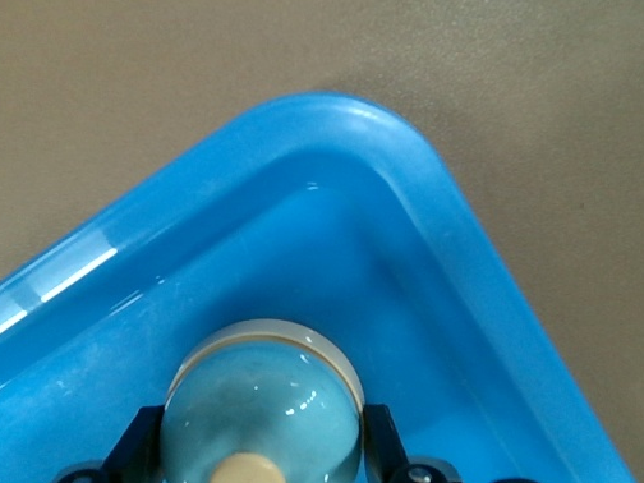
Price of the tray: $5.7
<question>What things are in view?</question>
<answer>A blue tray, a round teal object with a cream rim, black gripper fingers and a brownish surface.</answer>
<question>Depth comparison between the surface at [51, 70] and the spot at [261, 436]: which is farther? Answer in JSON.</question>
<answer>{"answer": "surface at [51, 70]"}</answer>
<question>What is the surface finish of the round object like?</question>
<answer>Glossy, with bright reflections</answer>
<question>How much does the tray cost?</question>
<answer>The tray costs $5.7.</answer>
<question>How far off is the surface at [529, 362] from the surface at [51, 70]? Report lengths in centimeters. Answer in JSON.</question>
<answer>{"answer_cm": 16.2}</answer>
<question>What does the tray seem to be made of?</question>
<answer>Shiny plastic</answer>
